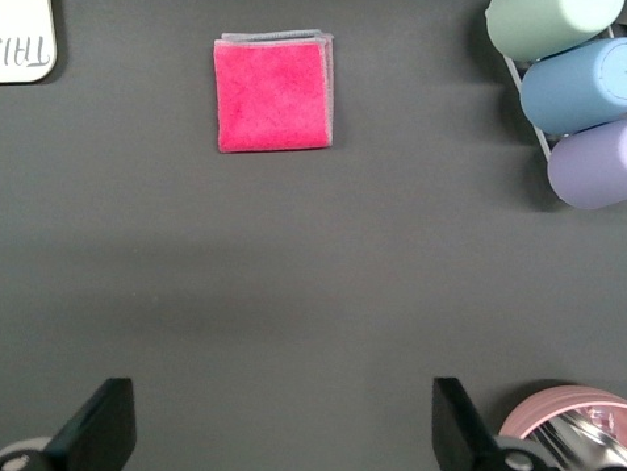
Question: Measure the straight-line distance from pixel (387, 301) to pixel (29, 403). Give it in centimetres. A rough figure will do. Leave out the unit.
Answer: 46

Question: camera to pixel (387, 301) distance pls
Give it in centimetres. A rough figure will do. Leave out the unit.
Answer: 59

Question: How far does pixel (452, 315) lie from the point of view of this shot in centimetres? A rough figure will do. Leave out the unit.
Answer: 60

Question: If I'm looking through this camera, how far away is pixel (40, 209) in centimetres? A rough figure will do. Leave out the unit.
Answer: 58

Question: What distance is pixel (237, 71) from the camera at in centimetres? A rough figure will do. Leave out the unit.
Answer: 51

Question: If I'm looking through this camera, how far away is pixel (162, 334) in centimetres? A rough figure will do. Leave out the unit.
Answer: 61

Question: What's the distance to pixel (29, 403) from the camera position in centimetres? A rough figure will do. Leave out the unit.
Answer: 64

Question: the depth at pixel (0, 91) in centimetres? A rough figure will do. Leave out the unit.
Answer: 55

